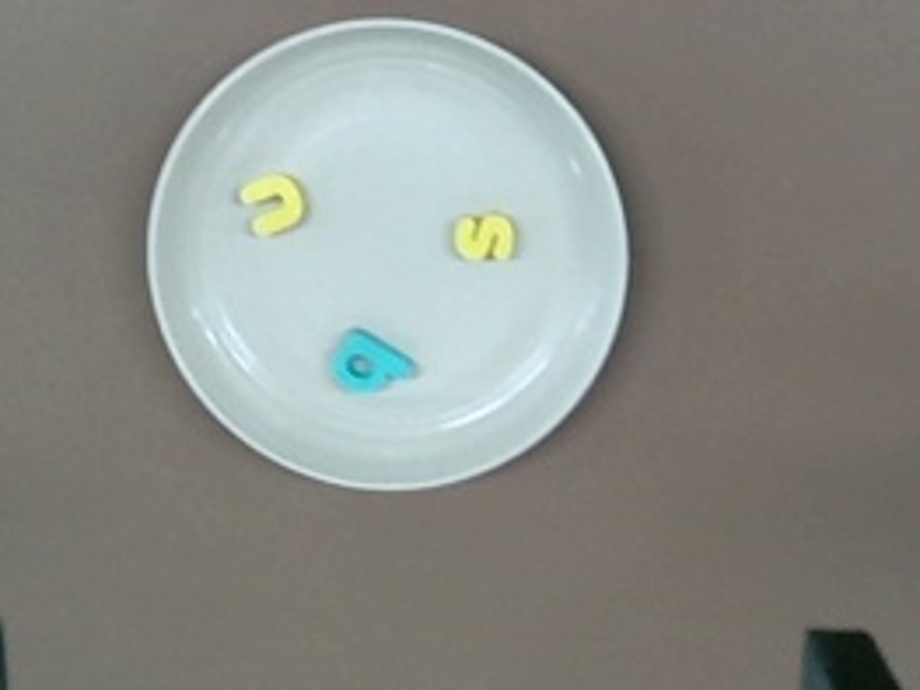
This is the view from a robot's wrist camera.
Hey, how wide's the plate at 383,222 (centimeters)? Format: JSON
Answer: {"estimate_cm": 19.8}
